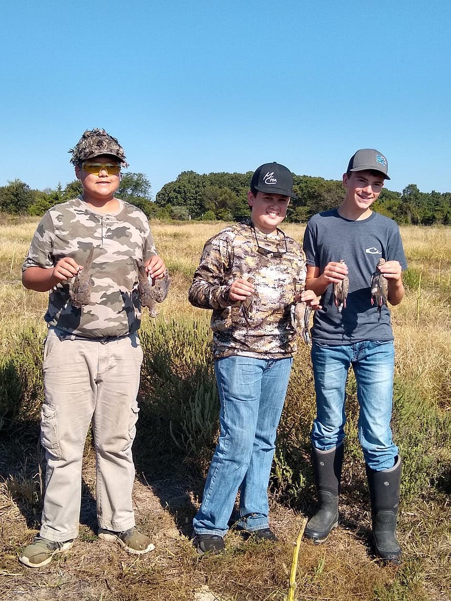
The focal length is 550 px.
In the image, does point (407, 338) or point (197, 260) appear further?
point (197, 260)

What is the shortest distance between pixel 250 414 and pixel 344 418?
0.67 meters

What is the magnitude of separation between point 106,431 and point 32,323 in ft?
10.2

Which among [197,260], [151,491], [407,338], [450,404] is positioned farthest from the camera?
[197,260]

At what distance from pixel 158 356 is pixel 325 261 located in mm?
2076

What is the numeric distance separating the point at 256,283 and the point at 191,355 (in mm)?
2072

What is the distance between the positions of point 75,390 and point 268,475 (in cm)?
119

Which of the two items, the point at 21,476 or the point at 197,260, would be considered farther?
the point at 197,260

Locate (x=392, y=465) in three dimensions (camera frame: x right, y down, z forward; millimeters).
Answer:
(923, 914, 3053)

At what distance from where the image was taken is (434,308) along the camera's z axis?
8.05 meters

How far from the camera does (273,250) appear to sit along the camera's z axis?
2.88m

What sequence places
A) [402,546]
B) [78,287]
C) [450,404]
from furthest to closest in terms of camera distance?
[450,404] > [402,546] > [78,287]

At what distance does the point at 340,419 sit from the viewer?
3.17 meters

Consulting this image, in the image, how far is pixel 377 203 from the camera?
30.2m

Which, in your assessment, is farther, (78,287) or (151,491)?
(151,491)

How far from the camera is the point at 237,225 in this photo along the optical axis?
296 centimetres

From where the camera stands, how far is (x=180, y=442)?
414 centimetres

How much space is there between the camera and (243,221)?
9.82 feet

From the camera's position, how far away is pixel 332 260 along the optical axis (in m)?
3.01

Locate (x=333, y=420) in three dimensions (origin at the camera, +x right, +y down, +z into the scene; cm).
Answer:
(61, 68, 313)

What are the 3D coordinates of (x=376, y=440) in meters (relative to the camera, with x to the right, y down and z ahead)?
(0.82, 0.76, 3.01)

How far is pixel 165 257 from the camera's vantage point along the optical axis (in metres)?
13.1

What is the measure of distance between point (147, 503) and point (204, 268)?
169cm
